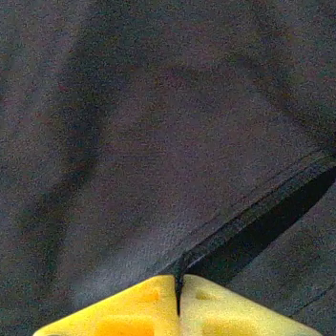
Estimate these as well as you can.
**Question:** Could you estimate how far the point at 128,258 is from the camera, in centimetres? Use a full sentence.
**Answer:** The estimated depth of the point at 128,258 from the camera is 13.4 cm.

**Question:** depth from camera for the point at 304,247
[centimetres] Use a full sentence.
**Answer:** The point at 304,247 appears at a camera distance of 12.9 cm.

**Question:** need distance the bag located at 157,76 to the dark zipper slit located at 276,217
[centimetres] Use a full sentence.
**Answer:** In the real scene, the bag located at 157,76 and the dark zipper slit located at 276,217 are separated by 6.9 cm, point to point.

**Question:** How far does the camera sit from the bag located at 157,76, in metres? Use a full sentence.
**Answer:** From the viewpoint of this photo, the bag located at 157,76 is 0.145 m away.

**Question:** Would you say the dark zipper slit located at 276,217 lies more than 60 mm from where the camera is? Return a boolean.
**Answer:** true

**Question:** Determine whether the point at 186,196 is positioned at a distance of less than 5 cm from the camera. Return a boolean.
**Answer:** false

